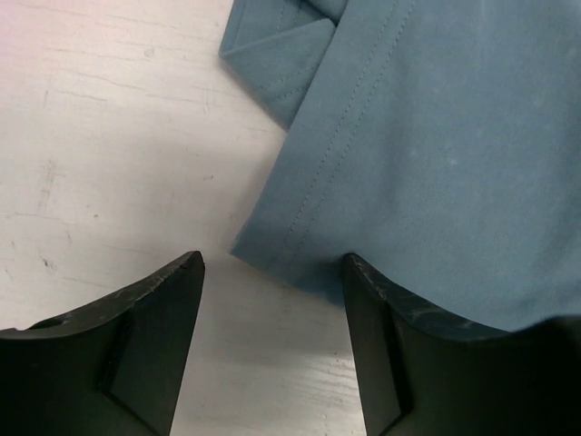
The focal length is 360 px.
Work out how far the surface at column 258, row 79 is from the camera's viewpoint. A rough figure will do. About 145 millimetres
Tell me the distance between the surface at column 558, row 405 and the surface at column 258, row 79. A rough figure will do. About 139 millimetres
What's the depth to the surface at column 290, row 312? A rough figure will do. About 156 millimetres
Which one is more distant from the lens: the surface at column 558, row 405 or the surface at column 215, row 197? The surface at column 215, row 197
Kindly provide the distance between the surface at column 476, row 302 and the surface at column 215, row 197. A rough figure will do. About 118 millimetres
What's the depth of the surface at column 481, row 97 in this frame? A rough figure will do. About 145 millimetres
